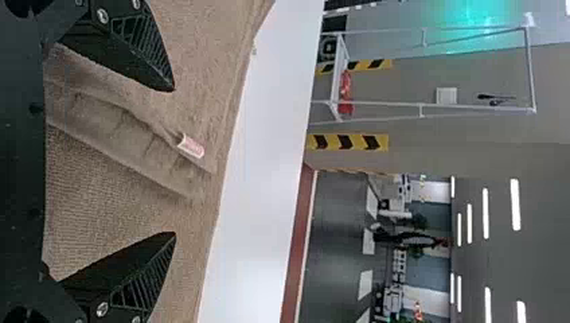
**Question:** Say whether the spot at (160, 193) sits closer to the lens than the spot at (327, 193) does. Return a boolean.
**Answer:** true

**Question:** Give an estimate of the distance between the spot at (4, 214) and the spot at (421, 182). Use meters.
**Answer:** 13.07

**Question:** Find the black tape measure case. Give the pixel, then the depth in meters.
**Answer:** not visible

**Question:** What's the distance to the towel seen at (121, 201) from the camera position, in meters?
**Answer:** 0.21

